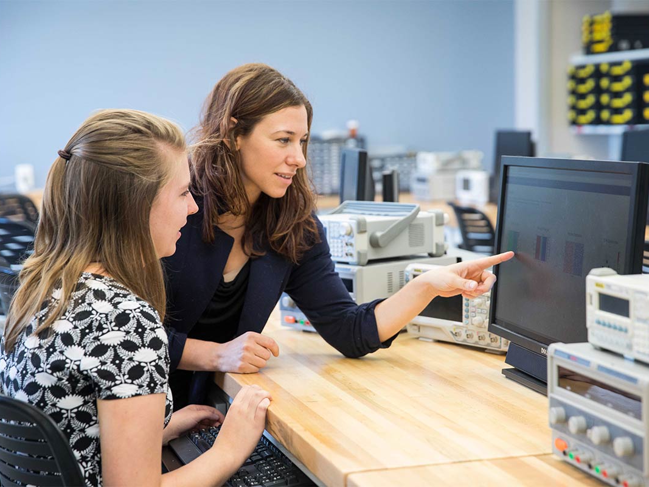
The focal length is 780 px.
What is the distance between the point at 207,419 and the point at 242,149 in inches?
24.0

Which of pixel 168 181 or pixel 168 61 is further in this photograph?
pixel 168 61

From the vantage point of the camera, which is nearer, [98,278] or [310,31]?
[98,278]

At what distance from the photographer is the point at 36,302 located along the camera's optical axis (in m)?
1.20

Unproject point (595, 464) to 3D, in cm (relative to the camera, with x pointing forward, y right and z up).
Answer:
(103, 36, -29)

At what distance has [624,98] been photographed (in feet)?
17.7

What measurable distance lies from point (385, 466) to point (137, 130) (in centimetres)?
67

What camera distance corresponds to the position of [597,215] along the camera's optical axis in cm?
129

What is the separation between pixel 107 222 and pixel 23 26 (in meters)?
4.82

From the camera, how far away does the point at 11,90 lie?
5.48 m

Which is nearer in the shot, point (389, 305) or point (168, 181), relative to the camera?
point (168, 181)

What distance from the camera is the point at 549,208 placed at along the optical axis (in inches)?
56.0

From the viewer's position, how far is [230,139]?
5.80 feet

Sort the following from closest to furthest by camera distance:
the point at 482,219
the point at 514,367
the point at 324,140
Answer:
the point at 514,367 → the point at 482,219 → the point at 324,140

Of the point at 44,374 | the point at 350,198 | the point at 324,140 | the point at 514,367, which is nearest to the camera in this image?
the point at 44,374

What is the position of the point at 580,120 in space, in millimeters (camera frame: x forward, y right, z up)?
(6046, 1988, 956)

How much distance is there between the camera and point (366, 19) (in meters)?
6.30

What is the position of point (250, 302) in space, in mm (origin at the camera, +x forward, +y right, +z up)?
(1788, -170, -135)

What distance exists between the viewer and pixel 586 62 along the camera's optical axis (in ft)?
19.2

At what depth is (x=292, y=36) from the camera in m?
6.11

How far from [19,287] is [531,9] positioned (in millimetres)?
5796

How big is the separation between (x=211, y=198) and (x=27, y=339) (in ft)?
2.13

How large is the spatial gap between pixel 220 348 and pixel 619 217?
0.87 m
